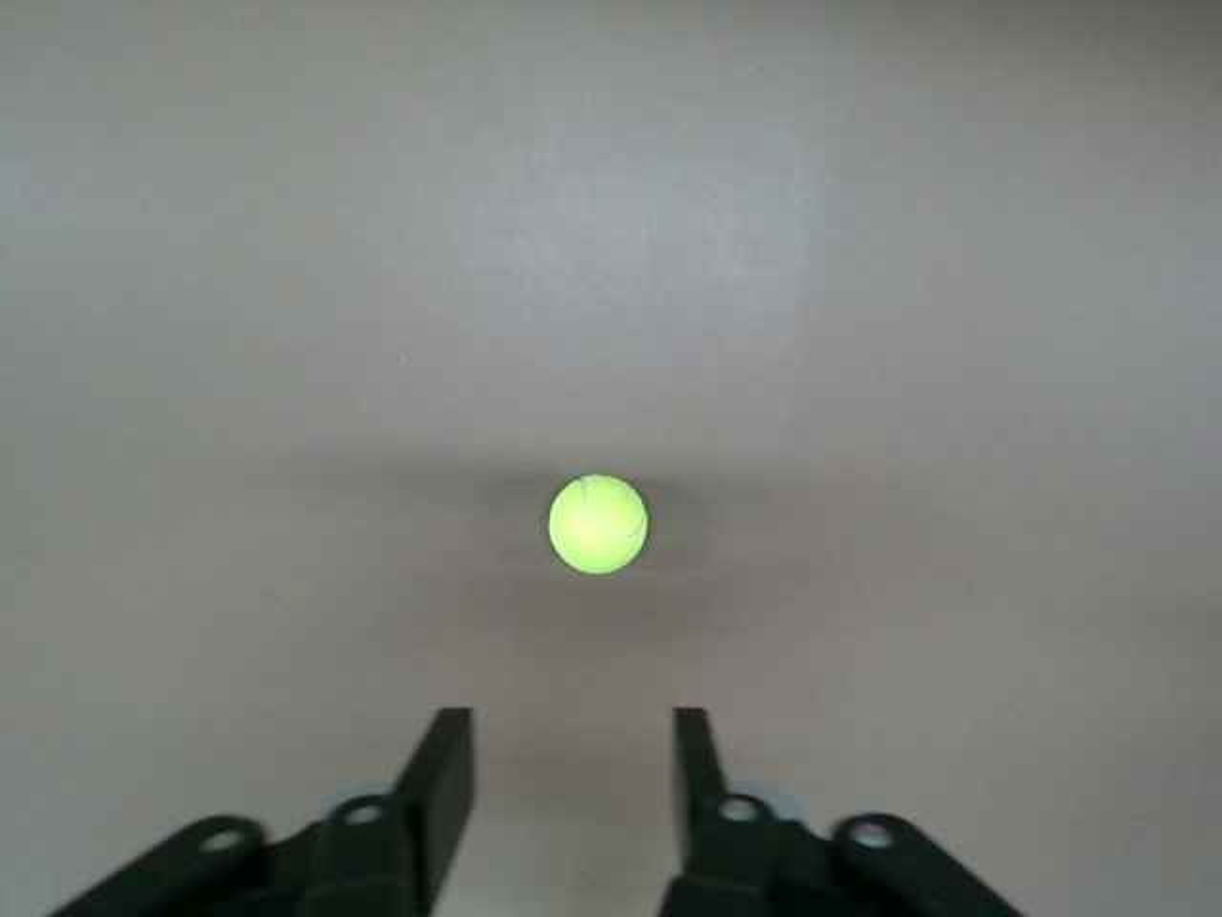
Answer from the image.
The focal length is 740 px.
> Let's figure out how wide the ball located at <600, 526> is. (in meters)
0.06 metres
